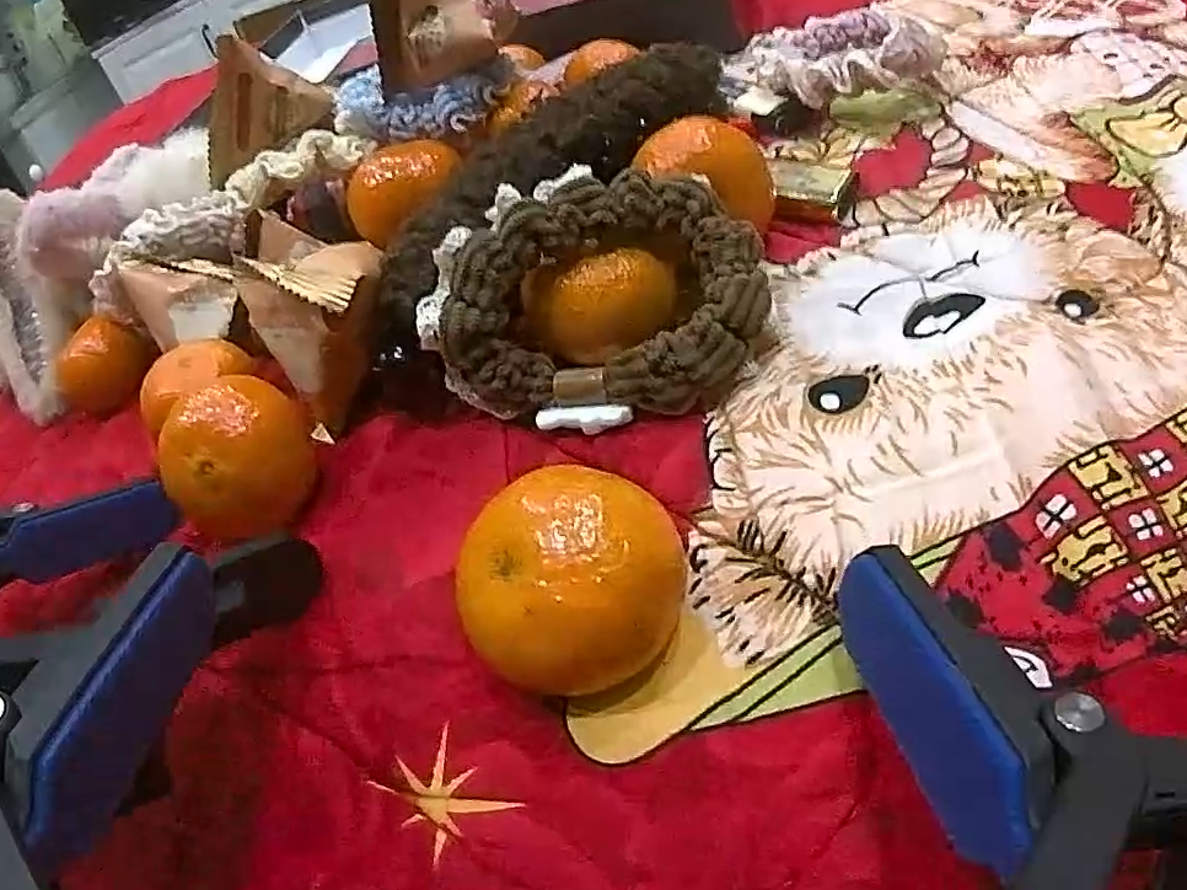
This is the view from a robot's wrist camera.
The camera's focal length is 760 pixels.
Input: Would you say the orange located at [570, 564] is wider than 3.5 inches? Return JSON.
Output: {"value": false}
Input: Looking at this photo, what's the depth of the orange located at [570, 564]? Report lengths in inches. Return JSON.
Output: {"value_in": 4.5}
